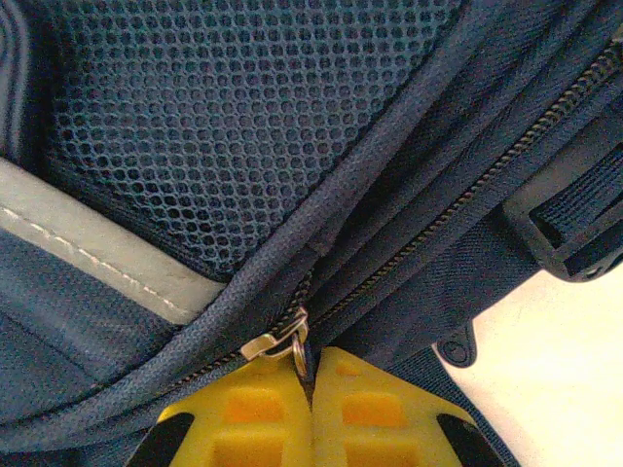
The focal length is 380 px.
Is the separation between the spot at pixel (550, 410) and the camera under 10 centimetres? no
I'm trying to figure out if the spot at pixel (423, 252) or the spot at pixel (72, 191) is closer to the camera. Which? the spot at pixel (72, 191)
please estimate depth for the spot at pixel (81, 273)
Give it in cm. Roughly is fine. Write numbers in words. seven centimetres
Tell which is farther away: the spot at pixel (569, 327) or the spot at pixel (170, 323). the spot at pixel (569, 327)
